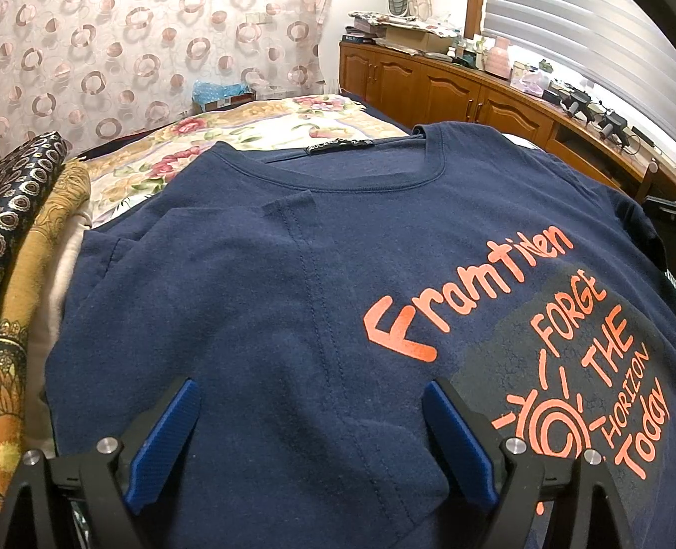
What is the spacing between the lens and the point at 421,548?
0.227ft

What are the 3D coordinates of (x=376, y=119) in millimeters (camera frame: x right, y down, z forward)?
(161, -607, 1093)

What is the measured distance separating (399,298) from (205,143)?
3.245 feet

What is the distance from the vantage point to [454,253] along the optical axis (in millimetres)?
173

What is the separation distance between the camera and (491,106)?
1.119 meters

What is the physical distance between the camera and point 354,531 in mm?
75

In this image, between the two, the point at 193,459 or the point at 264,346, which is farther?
the point at 264,346

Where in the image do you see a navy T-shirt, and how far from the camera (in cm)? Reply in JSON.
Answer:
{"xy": [266, 291], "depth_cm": 14.2}

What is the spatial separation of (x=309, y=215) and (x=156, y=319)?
0.107 m

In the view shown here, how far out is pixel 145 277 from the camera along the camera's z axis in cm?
13.0

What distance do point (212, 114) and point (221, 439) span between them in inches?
50.14

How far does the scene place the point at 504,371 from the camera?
12.6 cm

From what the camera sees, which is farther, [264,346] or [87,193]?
[87,193]

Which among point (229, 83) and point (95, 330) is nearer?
point (95, 330)

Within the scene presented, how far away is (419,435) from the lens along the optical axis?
0.103 meters

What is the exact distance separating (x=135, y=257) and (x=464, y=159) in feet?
0.923

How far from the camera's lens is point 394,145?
0.862ft

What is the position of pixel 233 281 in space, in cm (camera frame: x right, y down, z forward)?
(-5.0, 0.3, 14.2)
